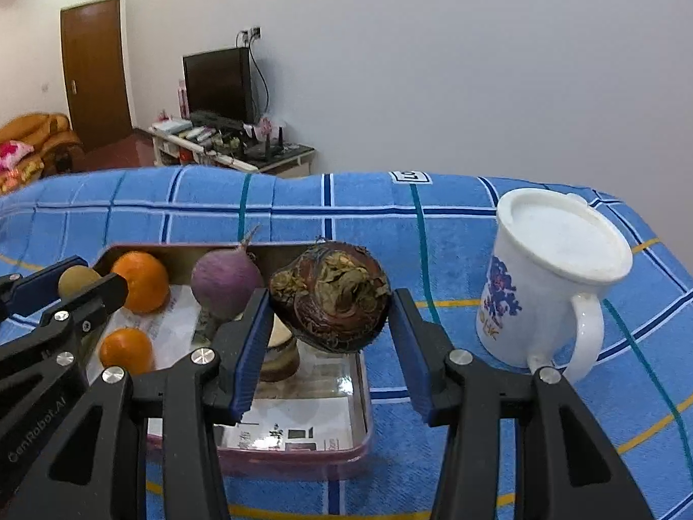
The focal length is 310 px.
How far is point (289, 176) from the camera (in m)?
1.519
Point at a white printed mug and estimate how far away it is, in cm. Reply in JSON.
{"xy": [558, 254], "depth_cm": 13.2}
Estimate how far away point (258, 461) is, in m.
0.098
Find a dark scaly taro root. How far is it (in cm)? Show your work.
Pixel: (332, 296)
Endpoints: (302, 253), (367, 344)
Apparent size = √((367 − 302)² + (344 − 253)²) = 112 px
Real size ≈ 4.1 cm
Distance = focal length × real size ÷ apparent size = 310 × 4.1 ÷ 112 = 11.3 cm
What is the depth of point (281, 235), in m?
0.257
